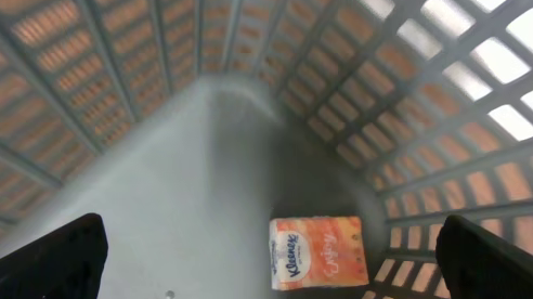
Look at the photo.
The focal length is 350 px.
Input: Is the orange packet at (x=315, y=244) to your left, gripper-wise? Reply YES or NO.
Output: NO
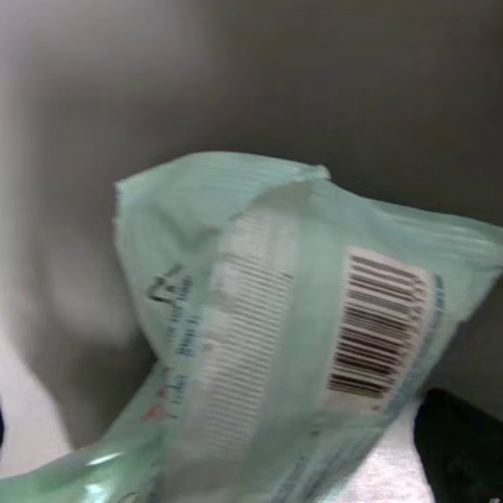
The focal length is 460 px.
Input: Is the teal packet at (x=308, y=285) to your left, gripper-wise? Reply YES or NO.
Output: NO
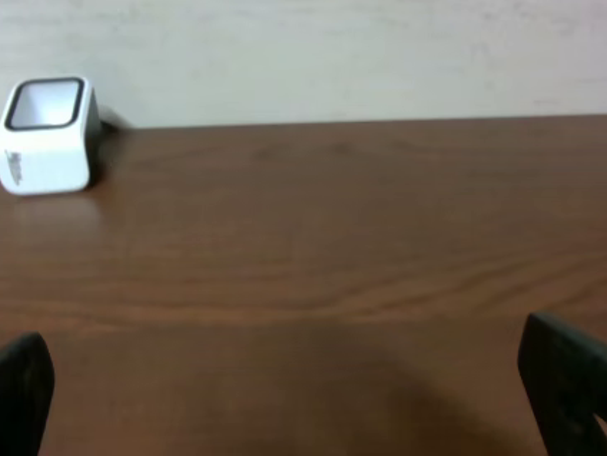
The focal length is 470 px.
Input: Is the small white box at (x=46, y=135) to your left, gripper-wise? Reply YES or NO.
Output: YES
